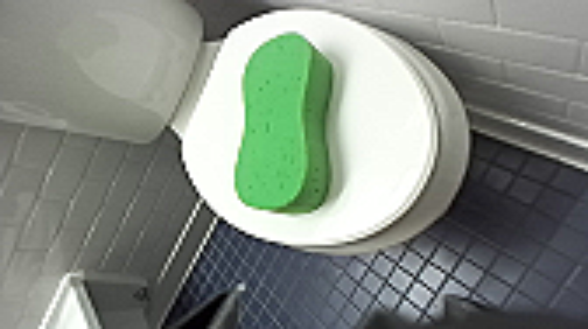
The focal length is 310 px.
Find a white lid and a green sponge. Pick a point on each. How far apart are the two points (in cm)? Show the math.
White lid: pixel (383, 120), depth ≈ 36.8 cm
Green sponge: pixel (281, 173), depth ≈ 36.6 cm
Difference in the image plane ≈ 13.8 cm
Depth difference = 36.8 − 36.6 = 0.2 cm
Distance = √(difference in the image plane² + depth difference²) = √(13.8² + 0.2²) = 13.8 cm
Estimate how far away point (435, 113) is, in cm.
34.1
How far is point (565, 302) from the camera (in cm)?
56.9
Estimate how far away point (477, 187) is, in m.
0.70
